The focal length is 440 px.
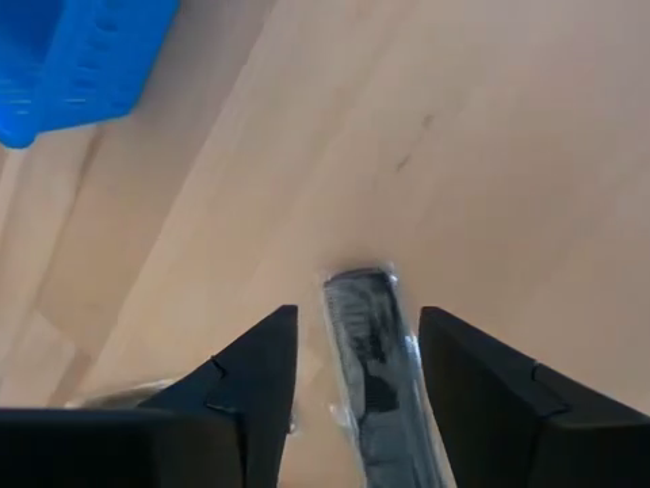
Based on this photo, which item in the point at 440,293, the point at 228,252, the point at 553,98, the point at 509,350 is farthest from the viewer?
the point at 228,252

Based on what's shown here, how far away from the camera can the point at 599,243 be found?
152 millimetres

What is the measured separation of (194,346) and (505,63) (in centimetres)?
17.4

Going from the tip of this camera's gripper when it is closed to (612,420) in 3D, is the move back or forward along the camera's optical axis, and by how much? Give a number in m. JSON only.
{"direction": "back", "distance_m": 0.053}

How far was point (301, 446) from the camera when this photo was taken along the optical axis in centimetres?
19.7

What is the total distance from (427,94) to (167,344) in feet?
0.527

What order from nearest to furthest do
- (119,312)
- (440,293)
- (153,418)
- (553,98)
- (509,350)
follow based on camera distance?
(153,418) < (509,350) < (553,98) < (440,293) < (119,312)

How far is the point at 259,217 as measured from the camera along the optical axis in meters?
0.185

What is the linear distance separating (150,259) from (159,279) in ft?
0.034

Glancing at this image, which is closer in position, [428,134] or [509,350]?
[509,350]

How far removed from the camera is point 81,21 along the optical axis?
0.440 feet

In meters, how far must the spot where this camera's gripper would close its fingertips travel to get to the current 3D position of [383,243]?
0.068

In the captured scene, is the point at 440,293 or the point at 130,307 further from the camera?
the point at 130,307

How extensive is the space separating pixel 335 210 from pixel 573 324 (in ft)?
0.318

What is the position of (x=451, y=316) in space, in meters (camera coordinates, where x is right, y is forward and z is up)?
(0.028, 0.099, -0.016)

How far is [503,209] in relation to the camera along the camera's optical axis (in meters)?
0.159

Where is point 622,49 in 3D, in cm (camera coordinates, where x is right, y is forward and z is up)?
(9.5, 14.1, 6.2)

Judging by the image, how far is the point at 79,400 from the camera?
0.231 m

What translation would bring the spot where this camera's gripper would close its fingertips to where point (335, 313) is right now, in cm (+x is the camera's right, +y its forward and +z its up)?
(-0.4, 7.0, -0.8)

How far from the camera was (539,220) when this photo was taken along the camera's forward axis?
15.6 cm

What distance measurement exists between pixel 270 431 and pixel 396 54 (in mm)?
137

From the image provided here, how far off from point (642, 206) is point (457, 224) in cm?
5.9

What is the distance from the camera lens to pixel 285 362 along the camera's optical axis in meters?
0.083

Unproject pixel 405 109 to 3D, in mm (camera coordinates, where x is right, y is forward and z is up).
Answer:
(30, 162, 50)

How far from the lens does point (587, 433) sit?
0.049m

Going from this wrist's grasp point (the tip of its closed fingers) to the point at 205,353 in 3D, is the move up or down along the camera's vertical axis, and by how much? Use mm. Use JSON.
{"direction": "down", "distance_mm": 31}

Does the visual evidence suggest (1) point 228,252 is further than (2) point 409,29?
Yes
